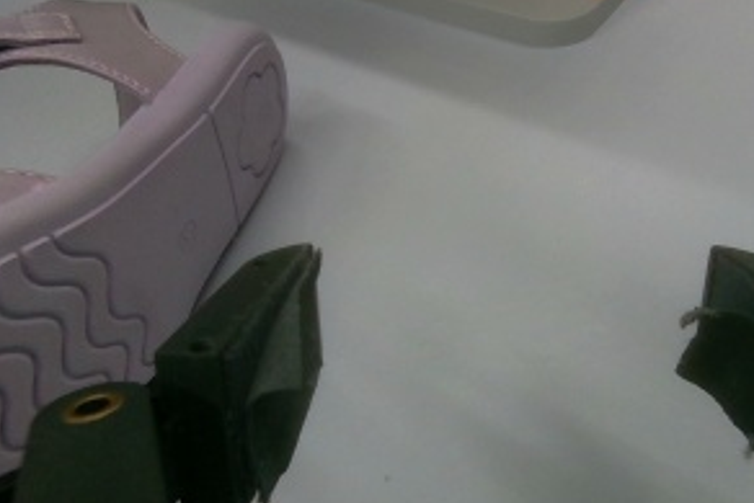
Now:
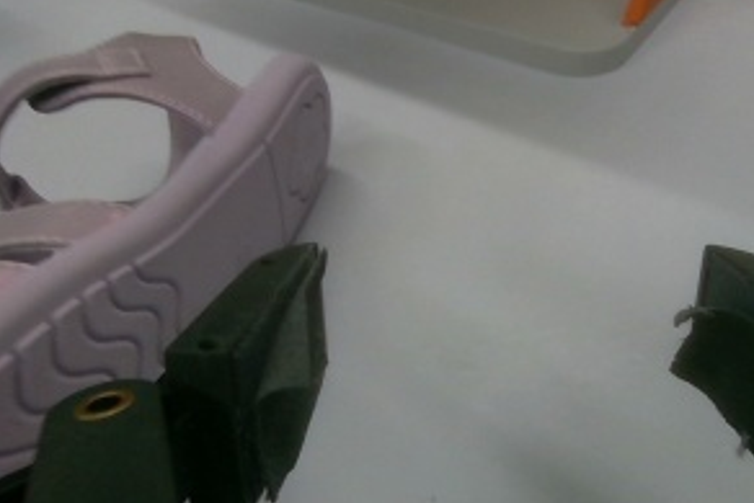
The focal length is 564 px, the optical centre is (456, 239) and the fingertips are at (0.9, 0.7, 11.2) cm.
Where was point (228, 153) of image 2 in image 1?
[166, 122]
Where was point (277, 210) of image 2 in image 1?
[226, 184]
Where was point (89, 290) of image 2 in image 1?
out of view
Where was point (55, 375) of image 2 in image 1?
out of view
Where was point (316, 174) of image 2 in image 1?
[271, 148]
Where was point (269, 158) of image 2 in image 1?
[213, 129]
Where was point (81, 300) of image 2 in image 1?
out of view
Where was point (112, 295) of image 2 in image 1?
[25, 268]
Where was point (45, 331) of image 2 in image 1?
out of view
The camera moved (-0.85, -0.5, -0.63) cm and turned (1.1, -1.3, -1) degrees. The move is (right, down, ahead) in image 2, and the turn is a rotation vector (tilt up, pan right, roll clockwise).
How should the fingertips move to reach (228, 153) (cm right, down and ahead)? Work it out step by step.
In image 1: (166, 122)
Lens distortion: small
With the camera's turn undone = (166, 122) rotated by (-1.1, 1.3, 1) degrees = (185, 130)
Parallax in x = 185 - 228 = -43 px
Pixels from centre = 185 - 456 = -271 px
Depth = (focal length * move right - pixels from centre * move ahead) / parallax = (564 * (-0.85) - (-271) * (-0.63)) / (-43) = (-479.4 - 170.73) / (-43) = -650.13 / (-43) = 15.1 cm
Right of the camera = (x - centre x) * depth / focal length = (228 - 456) * 15.1 / 564 = -6.1 cm
Down from the camera = (y - centre y) * depth / focal length = (153 - 239) * 15.1 / 564 = -2.3 cm
From the fingertips = (right, down, depth) - fingertips = (-6.1, -2.3, 15.1) - (0.9, 0.7, 11.2) = (-7.0, -3.0, 3.9) cm
Is that point where the fingertips would close? no
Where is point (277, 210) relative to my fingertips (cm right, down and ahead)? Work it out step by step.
In image 1: (226, 184)
Lens distortion: small
With the camera's turn undone = (226, 184) rotated by (-1.1, 1.3, 1) degrees = (242, 192)
Parallax in x = 242 - 277 = -35 px
Pixels from centre = 242 - 456 = -214 px
Depth = (focal length * move right - pixels from centre * move ahead) / parallax = (564 * (-0.85) - (-214) * (-0.63)) / (-35) = (-479.4 - 134.82) / (-35) = -614.22 / (-35) = 17.5 cm
Right of the camera = (x - centre x) * depth / focal length = (277 - 456) * 17.5 / 564 = -5.6 cm
Down from the camera = (y - centre y) * depth / focal length = (210 - 239) * 17.5 / 564 = -0.9 cm
From the fingertips = (right, down, depth) - fingertips = (-5.6, -0.9, 17.5) - (0.9, 0.7, 11.2) = (-6.5, -1.6, 6.3) cm
Is that point where the fingertips would close? no
